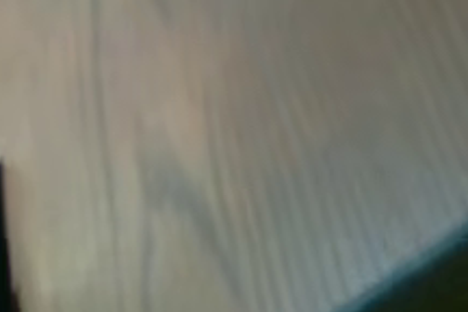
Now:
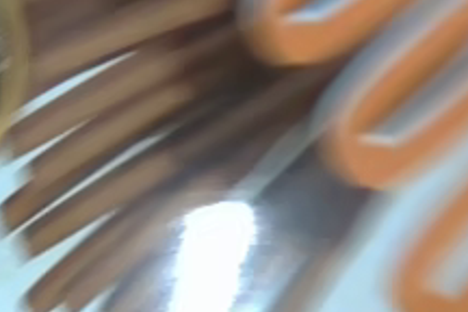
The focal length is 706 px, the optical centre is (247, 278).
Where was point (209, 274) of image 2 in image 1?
out of view
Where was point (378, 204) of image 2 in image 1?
out of view
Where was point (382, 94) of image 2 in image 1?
out of view
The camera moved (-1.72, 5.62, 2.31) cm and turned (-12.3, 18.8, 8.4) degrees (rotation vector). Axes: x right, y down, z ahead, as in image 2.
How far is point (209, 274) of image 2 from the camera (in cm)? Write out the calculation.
Same point in image 1: out of view, so can't triangulate
Estimated depth ≈ 7.4 cm
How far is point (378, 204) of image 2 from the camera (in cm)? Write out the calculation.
Same point in image 1: out of view, so can't triangulate
Estimated depth ≈ 6.6 cm
